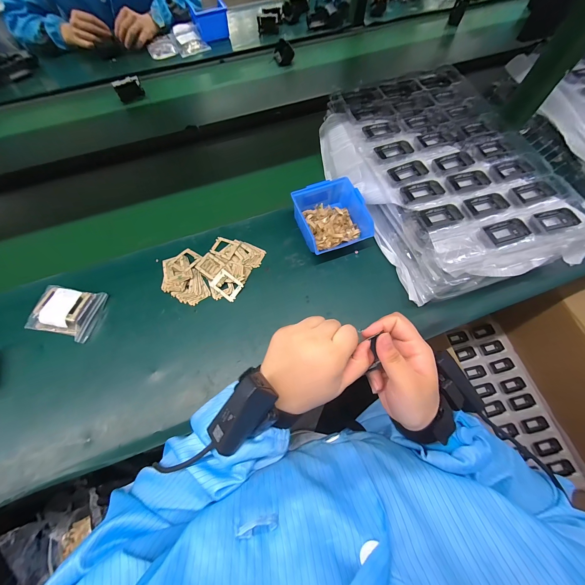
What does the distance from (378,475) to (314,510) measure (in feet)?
0.231

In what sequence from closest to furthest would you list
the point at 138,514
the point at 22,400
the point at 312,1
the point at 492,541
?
the point at 492,541
the point at 138,514
the point at 22,400
the point at 312,1

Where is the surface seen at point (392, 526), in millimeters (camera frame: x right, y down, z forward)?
(78, 182, 199)

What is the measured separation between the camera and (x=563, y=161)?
0.579m

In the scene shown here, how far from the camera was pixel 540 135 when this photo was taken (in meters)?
0.613

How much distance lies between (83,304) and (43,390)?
148mm

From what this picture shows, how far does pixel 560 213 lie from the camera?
1.430 ft

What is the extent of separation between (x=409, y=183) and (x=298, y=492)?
48.9cm

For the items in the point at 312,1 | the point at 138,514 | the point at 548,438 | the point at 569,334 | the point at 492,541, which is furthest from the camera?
the point at 312,1

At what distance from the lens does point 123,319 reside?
460 millimetres

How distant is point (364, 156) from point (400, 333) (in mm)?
393

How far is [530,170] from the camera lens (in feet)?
1.550

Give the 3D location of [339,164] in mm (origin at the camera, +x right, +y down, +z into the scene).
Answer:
(101, -275, 549)

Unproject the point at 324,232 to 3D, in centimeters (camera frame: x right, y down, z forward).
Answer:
(6.2, -11.4, 49.0)

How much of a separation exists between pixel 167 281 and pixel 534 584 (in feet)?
1.764

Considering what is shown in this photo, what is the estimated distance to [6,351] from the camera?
1.406 feet

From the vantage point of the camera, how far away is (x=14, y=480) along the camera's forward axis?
1.195ft

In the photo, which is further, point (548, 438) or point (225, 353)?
point (548, 438)

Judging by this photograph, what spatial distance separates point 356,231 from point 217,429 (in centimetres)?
42.3

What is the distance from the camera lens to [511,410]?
2.511 ft

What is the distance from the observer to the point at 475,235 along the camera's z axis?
1.385ft

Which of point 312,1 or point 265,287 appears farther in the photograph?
point 312,1

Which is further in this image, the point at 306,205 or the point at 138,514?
the point at 306,205
